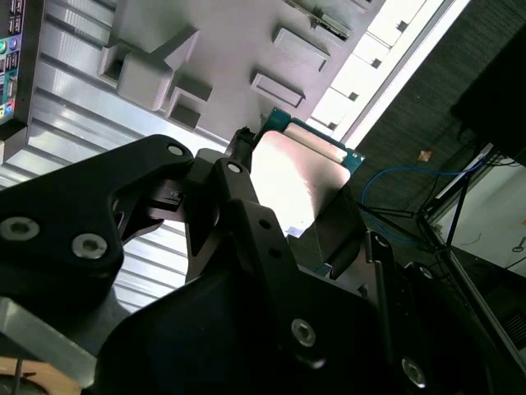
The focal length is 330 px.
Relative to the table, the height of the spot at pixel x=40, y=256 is 30.8 cm.
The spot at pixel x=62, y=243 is 30.3 cm above the table.
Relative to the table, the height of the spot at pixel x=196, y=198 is 25.8 cm.
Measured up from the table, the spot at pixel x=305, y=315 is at 30.4 cm.
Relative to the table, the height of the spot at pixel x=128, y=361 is 32.0 cm.
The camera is 34.6 cm above the table.
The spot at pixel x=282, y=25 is 0.0 cm above the table.
